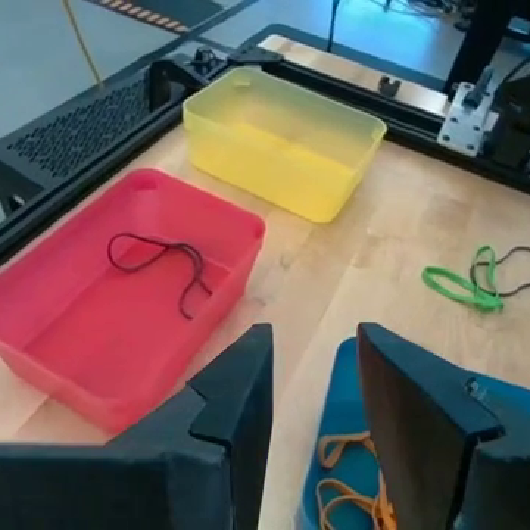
* **the red basket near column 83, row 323 offset from gripper (L/R):** left: 0.156 m
* **the red basket forward distance from tips along the tool axis:** 0.232 m
